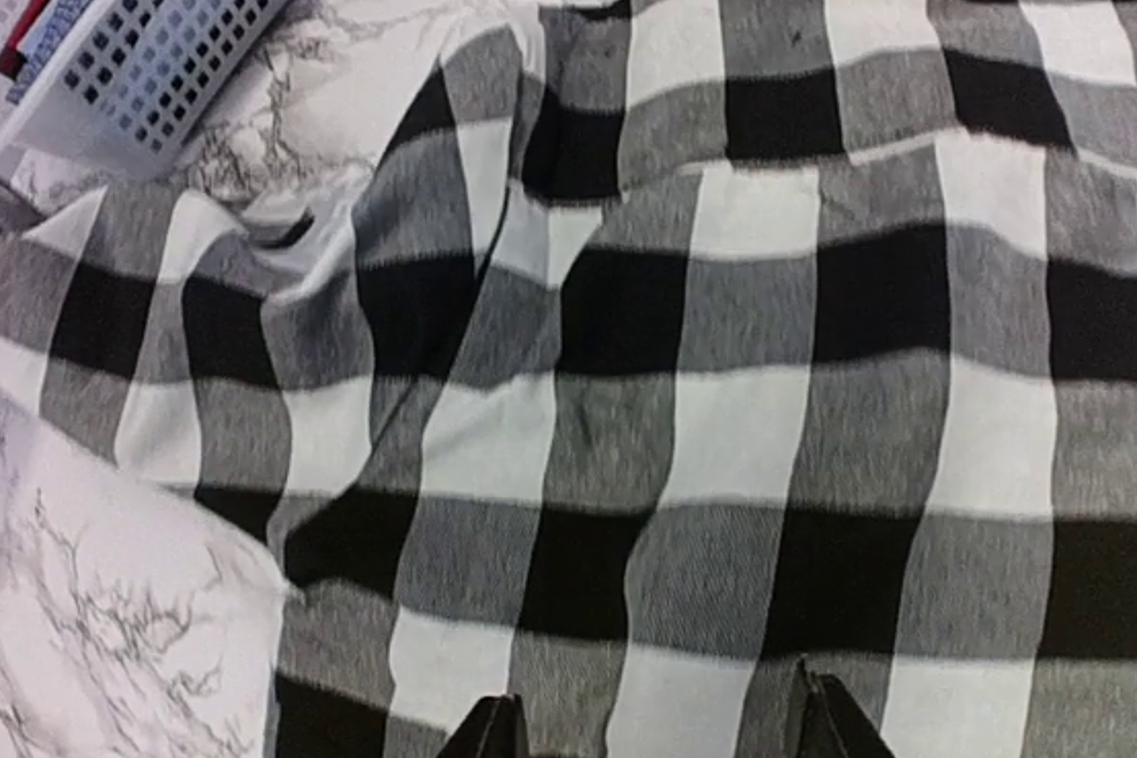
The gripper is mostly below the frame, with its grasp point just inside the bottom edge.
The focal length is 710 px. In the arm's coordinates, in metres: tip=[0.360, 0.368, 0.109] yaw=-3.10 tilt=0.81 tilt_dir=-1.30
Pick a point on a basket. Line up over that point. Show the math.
Basket: at (118, 101)
Going straight down, the gripper lands at: (703, 677)
Offset right in the picture ≈ -0.253 m
Offset up in the picture ≈ 0.219 m
Picture right, in the arm's axes = (cos(yaw), sin(yaw)) = (cos(-3.10), sin(-3.10)) = (-0.999, -0.042)
Picture up, in the arm's axes = (-sin(yaw), cos(yaw)) = (0.042, -0.999)
Move = offset right · picture right + offset up · picture up = -0.253 · (-0.999, -0.042) + 0.219 · (0.042, -0.999) = (0.262, -0.208) m
Goal = tip + move = (0.360, 0.368) + (0.262, -0.208) = (0.622, 0.160) m
Length of the move = √(0.262² + (-0.208)²) = 0.335 m
Lined up already (within 0.02 m)? 0.335 ≥ 0.02, so no
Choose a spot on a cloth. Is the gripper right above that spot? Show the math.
Cloth: at (819, 300)
Going straight down, the gripper lands at: (703, 677)
Offset right in the picture ≈ 0.034 m
Offset up in the picture ≈ 0.099 m
Picture right, in the arm's axes = (cos(yaw), sin(yaw)) = (cos(-3.10), sin(-3.10)) = (-0.999, -0.042)
Picture up, in the arm's axes = (-sin(yaw), cos(yaw)) = (0.042, -0.999)
Move = offset right · picture right + offset up · picture up = 0.034 · (-0.999, -0.042) + 0.099 · (0.042, -0.999) = (-0.030, -0.100) m
Goal = tip + move = (0.360, 0.368) + (-0.030, -0.100) = (0.330, 0.268) m
Length of the move = √((-0.030)² + (-0.100)²) = 0.104 m
Lined up (within 0.02 m)? 0.104 ≥ 0.02, so no
